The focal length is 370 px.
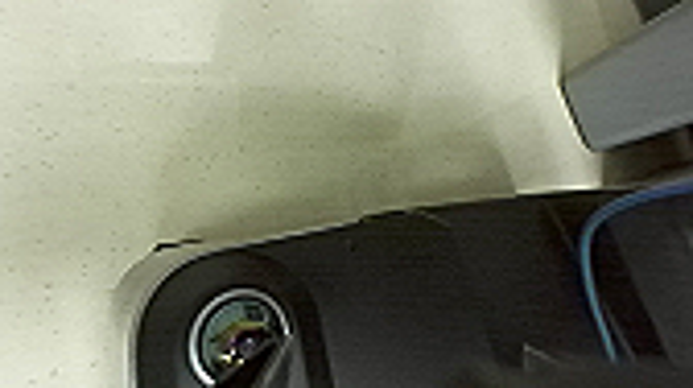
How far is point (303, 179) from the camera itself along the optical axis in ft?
1.834

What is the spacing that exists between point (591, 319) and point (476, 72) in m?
0.565

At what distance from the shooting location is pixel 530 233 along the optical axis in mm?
387

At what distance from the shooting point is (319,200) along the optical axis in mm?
561

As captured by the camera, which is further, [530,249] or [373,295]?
[530,249]

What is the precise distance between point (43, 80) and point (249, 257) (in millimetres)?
425

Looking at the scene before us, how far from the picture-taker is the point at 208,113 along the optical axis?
52.6 cm

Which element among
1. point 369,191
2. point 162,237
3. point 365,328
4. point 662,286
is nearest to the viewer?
point 365,328

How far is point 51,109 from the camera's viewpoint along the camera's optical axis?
45.0 centimetres

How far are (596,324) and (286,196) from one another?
39.4 centimetres

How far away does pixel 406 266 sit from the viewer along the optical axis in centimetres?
26.6

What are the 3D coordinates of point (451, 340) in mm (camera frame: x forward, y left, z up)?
(260, -73, -102)

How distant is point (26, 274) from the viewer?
40.3 centimetres

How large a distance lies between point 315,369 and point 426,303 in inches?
3.57

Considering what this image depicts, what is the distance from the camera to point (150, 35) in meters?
0.522

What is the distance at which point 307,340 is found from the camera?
22.1 centimetres

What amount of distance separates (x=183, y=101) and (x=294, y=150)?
16.7 cm

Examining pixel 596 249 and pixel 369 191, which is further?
pixel 369 191

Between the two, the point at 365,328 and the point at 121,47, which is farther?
the point at 121,47

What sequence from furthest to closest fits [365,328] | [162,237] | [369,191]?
[369,191] > [162,237] > [365,328]

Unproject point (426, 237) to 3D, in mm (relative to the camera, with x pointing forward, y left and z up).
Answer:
(281, -61, -33)

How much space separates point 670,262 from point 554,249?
0.396ft

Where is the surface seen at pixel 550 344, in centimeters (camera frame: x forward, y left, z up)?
(33.5, -18.3, -13.5)
